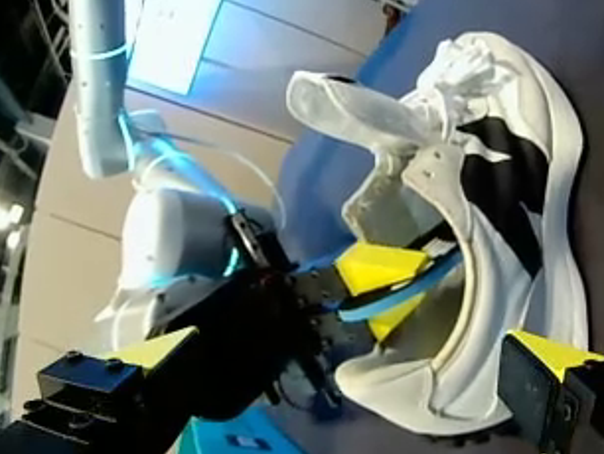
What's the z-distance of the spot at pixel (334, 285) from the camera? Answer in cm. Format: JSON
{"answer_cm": 21.3}
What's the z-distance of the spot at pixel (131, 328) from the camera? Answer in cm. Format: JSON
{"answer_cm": 31.3}
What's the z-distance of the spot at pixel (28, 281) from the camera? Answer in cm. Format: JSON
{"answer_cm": 205.3}
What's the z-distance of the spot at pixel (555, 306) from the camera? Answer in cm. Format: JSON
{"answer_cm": 18.1}
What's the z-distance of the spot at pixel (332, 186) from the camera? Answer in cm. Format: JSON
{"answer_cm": 67.8}
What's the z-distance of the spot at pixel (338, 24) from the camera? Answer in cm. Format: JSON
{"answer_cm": 254.7}
